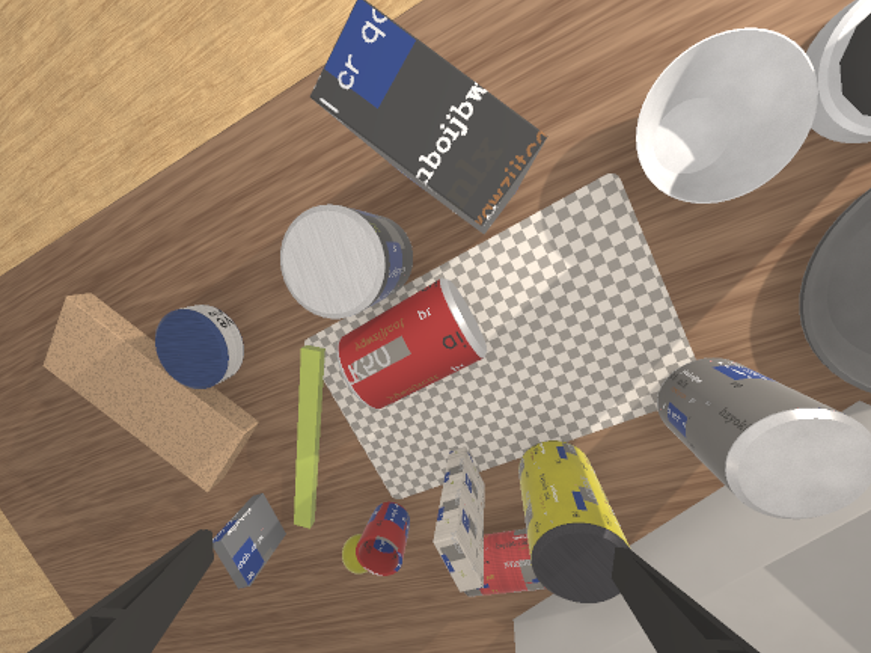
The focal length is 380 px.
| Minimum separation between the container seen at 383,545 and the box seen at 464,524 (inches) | 2.9 |
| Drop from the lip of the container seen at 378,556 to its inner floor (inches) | 1.9 |
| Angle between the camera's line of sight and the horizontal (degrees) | 76 |
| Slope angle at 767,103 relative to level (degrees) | 58 |
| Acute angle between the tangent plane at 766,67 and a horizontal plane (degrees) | 59 |
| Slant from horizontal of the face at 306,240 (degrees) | 0 |
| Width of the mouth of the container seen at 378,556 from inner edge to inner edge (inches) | 1.6 |
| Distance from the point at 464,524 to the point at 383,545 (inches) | 6.4 |
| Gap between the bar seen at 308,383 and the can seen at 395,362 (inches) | 1.5 |
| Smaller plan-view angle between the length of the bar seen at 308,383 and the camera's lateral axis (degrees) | 82 |
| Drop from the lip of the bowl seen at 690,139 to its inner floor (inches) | 1.5 |
